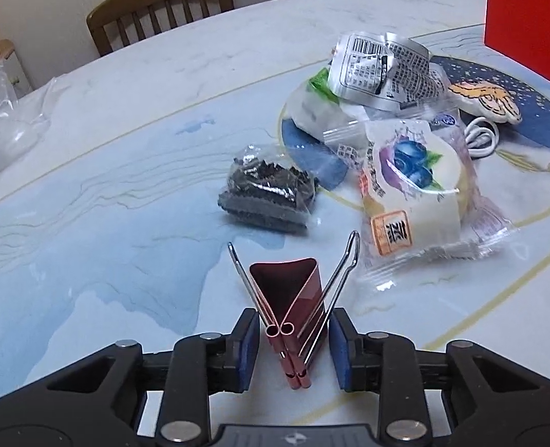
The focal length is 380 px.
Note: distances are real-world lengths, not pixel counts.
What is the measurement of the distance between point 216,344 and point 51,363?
136 mm

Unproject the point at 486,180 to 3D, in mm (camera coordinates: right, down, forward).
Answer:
(134, -28, 217)

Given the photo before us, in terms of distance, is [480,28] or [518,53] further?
[480,28]

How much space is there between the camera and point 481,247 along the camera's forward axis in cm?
17.7

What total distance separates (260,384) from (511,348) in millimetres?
115

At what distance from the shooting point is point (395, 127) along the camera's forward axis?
0.19 metres

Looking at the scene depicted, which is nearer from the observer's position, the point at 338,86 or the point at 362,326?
the point at 362,326

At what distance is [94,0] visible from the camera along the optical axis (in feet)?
3.06

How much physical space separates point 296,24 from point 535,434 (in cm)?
51.8

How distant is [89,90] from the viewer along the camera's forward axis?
0.45 metres

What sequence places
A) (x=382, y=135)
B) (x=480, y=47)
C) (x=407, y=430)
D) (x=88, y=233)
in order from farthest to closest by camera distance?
1. (x=480, y=47)
2. (x=88, y=233)
3. (x=382, y=135)
4. (x=407, y=430)

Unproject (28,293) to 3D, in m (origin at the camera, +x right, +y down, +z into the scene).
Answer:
(-0.168, 0.046, 0.219)

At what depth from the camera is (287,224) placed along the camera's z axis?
0.708ft

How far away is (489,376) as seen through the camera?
80 millimetres

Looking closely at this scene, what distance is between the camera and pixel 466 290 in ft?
0.56

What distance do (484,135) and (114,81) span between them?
42.9 cm

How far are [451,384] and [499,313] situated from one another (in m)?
0.09

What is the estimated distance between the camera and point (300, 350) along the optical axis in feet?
0.44

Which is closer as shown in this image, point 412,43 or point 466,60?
point 412,43

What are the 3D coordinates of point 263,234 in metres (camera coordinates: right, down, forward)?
(-0.007, 0.006, 0.219)

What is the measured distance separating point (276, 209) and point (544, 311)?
5.99 inches

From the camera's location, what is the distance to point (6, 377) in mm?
175

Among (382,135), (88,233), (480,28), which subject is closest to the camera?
(382,135)
